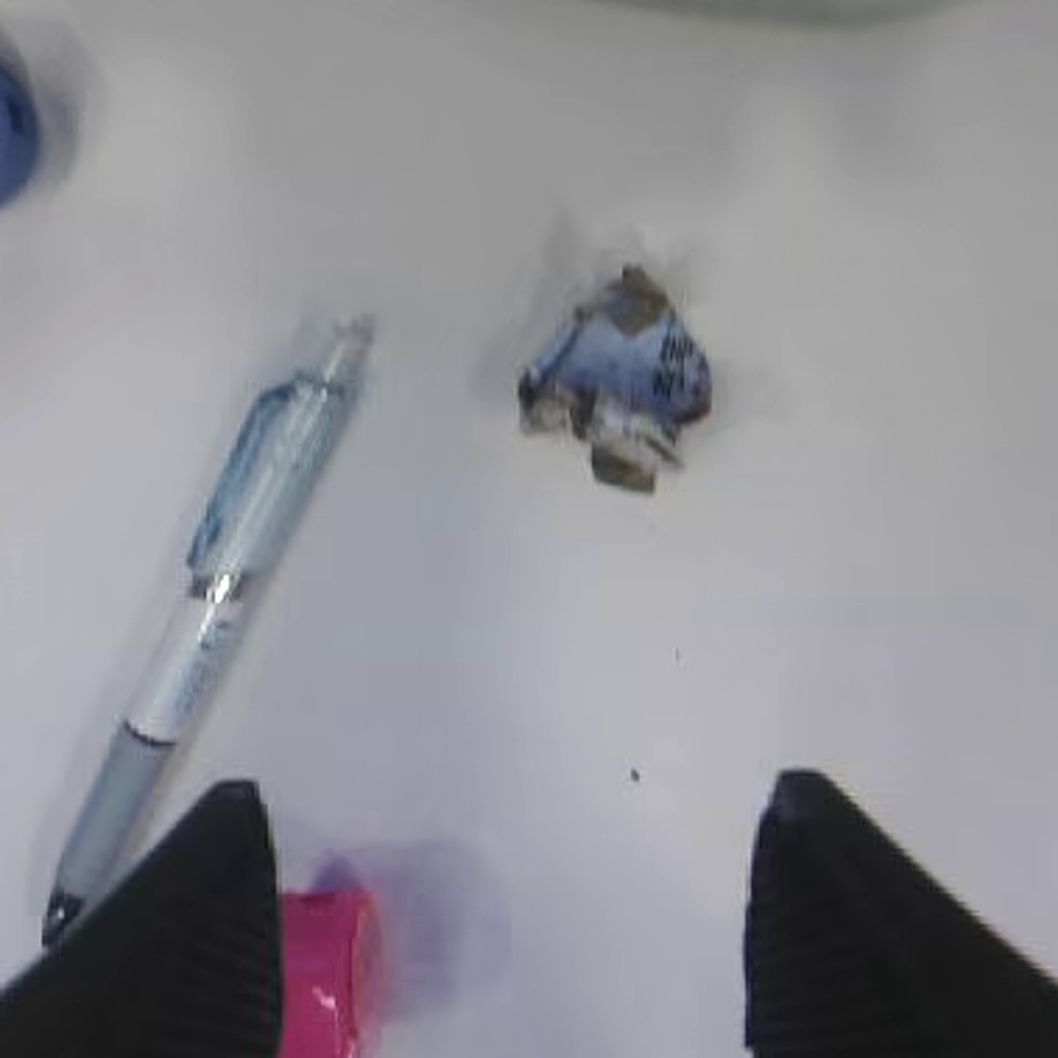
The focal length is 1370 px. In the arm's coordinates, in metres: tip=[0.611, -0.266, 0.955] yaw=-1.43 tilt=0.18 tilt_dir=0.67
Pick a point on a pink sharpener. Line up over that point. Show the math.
Pink sharpener: at (322, 995)
Going straight down, the gripper lands at: (560, 440)
Error right in the picture ~ -0.045 m
Error up in the picture ~ -0.102 m
Picture right, in the arm's axes = (cos(yaw), sin(yaw)) = (cos(-1.43), sin(-1.43)) = (0.140, -0.990)
Picture up, in the arm's axes = (-sin(yaw), cos(yaw)) = (0.990, 0.140)
Move = error right * picture right + error up * picture up = -0.045 * (0.140, -0.990) + (-0.102) * (0.990, 0.140) = (-0.107, 0.030) m
New position = tip + move = (0.611, -0.266) + (-0.107, 0.030) = (0.504, -0.236) m
Length of the move = sqrt((-0.107)**2 + 0.030**2) = 0.111 m
Already lined up (within 0.02 m)? 0.111 >= 0.02, so no
